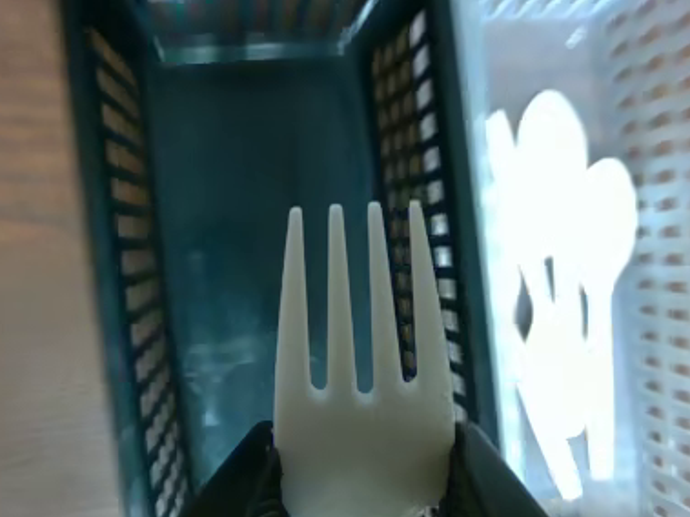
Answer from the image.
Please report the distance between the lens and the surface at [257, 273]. 27.0 cm
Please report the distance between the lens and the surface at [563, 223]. 30.1 cm
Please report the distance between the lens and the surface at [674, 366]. 28.9 cm
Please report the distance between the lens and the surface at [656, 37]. 26.1 cm
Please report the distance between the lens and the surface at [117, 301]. 18.3 cm
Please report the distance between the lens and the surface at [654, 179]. 27.9 cm
